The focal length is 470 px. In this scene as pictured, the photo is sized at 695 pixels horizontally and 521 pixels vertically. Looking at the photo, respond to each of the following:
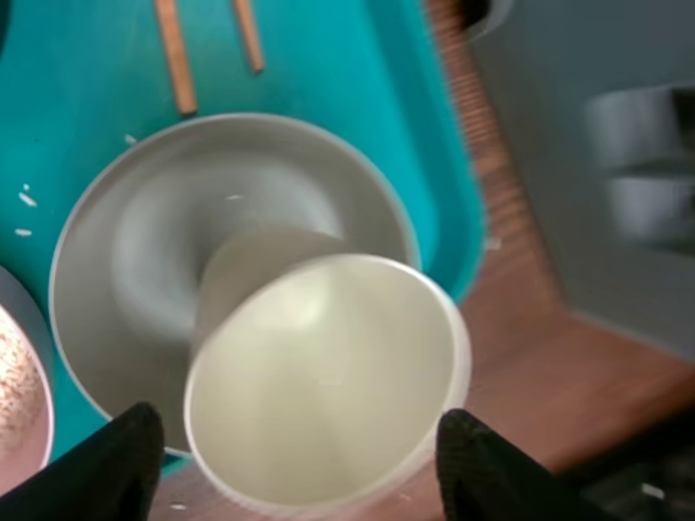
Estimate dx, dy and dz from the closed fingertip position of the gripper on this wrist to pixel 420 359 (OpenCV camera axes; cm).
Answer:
(3.1, -0.5, 4.5)

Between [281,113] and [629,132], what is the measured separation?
0.398 ft

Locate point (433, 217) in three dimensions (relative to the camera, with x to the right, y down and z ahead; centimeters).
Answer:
(3.8, -1.9, 21.5)

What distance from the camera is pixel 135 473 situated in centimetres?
7.8

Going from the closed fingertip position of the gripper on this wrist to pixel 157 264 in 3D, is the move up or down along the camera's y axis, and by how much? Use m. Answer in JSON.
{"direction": "up", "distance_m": 0.033}

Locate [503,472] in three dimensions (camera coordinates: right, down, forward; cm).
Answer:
(2.2, 3.1, 7.0)

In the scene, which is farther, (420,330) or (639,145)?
(639,145)

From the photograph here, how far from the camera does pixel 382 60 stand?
189 millimetres

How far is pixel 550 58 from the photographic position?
6.79 inches

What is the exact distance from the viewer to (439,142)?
0.648ft

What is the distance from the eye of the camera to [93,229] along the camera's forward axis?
157 millimetres

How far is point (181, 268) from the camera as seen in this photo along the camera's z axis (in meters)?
0.18

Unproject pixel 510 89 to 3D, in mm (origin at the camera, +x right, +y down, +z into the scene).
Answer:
(65, -69, 197)

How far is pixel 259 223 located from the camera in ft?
0.60

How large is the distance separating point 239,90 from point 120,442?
0.14 metres

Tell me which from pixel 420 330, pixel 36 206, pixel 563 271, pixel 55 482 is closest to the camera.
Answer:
pixel 55 482

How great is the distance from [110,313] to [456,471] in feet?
0.44

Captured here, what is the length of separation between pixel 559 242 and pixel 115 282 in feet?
0.64

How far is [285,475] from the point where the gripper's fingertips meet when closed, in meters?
0.04

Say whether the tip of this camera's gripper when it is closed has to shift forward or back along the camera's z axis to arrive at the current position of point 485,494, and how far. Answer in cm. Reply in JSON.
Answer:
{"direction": "back", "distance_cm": 1.9}

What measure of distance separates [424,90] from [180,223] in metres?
0.11

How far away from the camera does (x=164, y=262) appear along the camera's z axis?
177mm

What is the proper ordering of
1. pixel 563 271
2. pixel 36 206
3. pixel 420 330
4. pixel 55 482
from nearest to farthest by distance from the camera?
pixel 55 482 < pixel 420 330 < pixel 36 206 < pixel 563 271

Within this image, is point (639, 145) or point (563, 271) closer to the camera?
point (639, 145)

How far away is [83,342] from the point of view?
15.0 centimetres

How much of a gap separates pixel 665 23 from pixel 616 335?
182 mm

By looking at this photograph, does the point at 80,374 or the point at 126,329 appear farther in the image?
the point at 126,329
